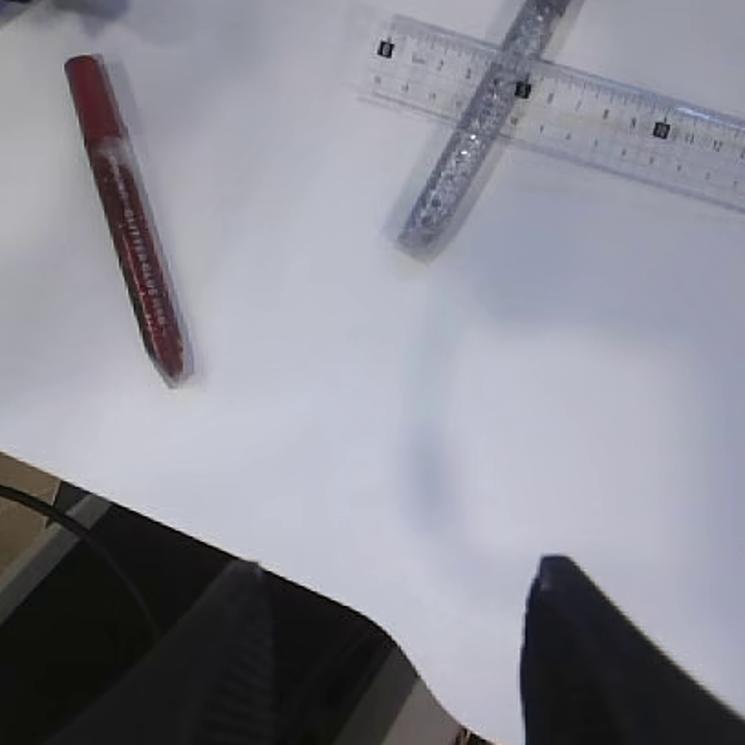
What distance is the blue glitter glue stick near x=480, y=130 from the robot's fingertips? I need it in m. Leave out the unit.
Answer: 0.240
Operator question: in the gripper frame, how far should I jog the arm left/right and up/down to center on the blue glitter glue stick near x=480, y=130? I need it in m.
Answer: 0.037 right; 0.026 up
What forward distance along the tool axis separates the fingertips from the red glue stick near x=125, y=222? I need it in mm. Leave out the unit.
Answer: 244
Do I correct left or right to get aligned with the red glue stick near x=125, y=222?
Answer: left
